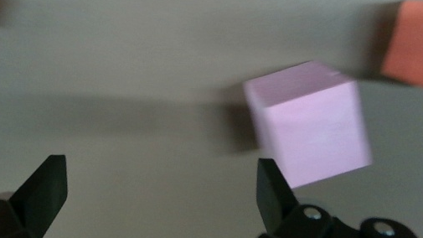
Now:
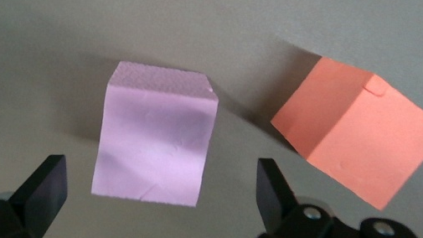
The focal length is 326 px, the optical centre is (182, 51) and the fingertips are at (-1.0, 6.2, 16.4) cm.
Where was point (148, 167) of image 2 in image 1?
[322, 151]
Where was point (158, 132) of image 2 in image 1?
[317, 124]
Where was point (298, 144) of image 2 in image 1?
out of view
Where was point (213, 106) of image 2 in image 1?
[346, 88]
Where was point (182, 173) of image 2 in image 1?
[350, 145]
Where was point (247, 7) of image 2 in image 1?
out of view
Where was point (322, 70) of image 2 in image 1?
[410, 11]
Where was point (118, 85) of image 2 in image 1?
[270, 104]
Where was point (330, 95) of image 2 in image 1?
out of view
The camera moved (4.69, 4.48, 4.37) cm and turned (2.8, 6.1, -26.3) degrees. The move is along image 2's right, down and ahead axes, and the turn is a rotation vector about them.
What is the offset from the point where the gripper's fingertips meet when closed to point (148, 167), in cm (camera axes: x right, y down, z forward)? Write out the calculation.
Match in image 1: (322, 151)
Lens distortion: small
Corrected for the turn = (322, 151) rotated by (-2.8, -6.1, 26.3) degrees = (225, 209)
Shift in x = 225 - 148 = 77 px
Pixels from centre = 225 - 182 = 43 px
Depth = (focal length * move right - pixels from centre * move ahead) / shift = (326 * 4.69 - 43 * 4.37) / 77 = (1528.94 - 187.91) / 77 = 1341.03 / 77 = 17.4 cm
Right of the camera = (x - centre x) * depth / focal length = (148 - 182) * 17.4 / 326 = -1.8 cm
Down from the camera = (y - centre y) * depth / focal length = (167 - 51) * 17.4 / 326 = 6.2 cm
From the fingertips = (right, down, depth) - fingertips = (-1.8, 6.2, 17.4) - (-1.0, 6.2, 16.4) = (-0.8, 0.0, 1.0) cm
Between the fingers? maybe
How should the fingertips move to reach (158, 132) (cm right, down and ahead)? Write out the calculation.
Match in image 1: (317, 124)
Lens distortion: small
Corrected for the turn = (317, 124) rotated by (-2.8, -6.1, 26.3) degrees = (232, 182)
Shift in x = 232 - 158 = 74 px
Pixels from centre = 232 - 182 = 50 px
Depth = (focal length * move right - pixels from centre * move ahead) / shift = (326 * 4.69 - 50 * 4.37) / 74 = (1528.94 - 218.5) / 74 = 1310.44 / 74 = 17.7 cm
Right of the camera = (x - centre x) * depth / focal length = (158 - 182) * 17.7 / 326 = -1.3 cm
Down from the camera = (y - centre y) * depth / focal length = (132 - 51) * 17.7 / 326 = 4.4 cm
From the fingertips = (right, down, depth) - fingertips = (-1.3, 4.4, 17.7) - (-1.0, 6.2, 16.4) = (-0.3, -1.8, 1.3) cm
Between the fingers? maybe
